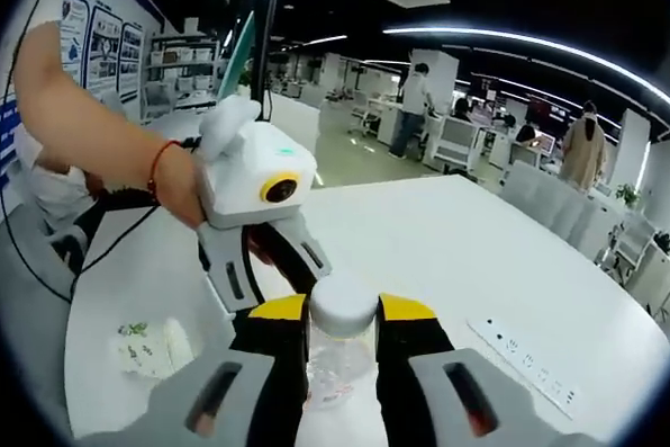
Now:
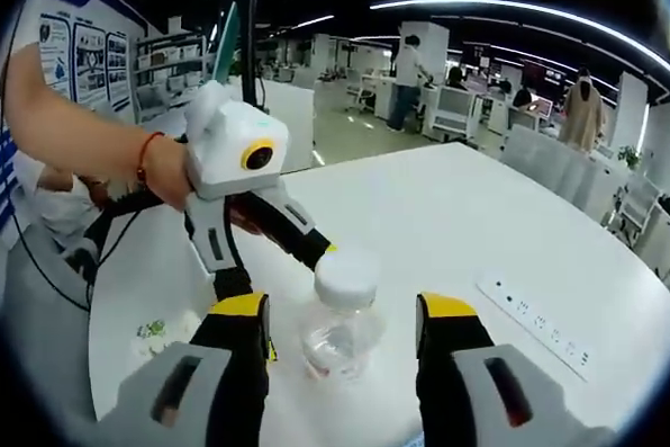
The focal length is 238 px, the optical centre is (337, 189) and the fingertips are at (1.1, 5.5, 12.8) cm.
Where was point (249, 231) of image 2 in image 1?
[261, 259]
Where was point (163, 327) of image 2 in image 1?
[146, 328]
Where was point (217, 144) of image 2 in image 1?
[234, 172]
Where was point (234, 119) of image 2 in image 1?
[254, 146]
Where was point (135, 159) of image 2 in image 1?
[147, 168]
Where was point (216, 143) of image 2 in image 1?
[233, 170]
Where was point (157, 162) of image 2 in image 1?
[169, 175]
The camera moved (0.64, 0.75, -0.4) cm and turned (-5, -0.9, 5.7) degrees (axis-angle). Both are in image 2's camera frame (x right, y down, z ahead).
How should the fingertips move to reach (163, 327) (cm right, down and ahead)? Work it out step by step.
In image 1: (146, 328)
Lens distortion: too large to triangulate
Estimated depth: about 15.4 cm
Right of the camera: about -17.0 cm
Down from the camera: about 13.4 cm
Offset = (right, down, depth) - fingertips = (-17.0, 13.4, 15.4) - (1.1, 5.5, 12.8) = (-18.1, 7.9, 2.6) cm
Between the fingers? no
